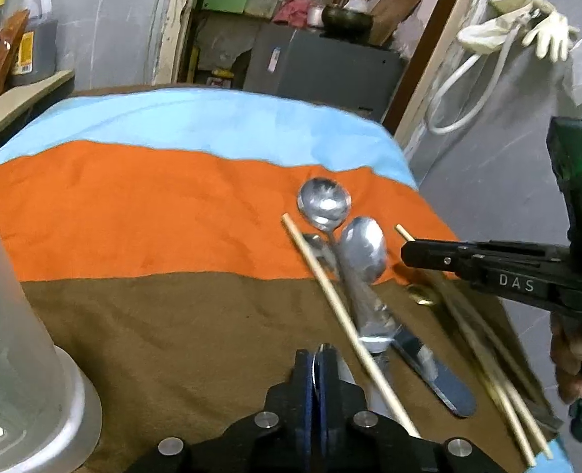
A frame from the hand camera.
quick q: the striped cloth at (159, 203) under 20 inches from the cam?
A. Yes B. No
A
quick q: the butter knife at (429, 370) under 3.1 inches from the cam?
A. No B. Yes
A
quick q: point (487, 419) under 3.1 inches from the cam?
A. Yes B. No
B
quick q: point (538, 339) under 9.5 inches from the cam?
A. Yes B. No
B
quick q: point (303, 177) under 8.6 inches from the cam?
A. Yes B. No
B
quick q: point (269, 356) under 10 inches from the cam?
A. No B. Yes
B
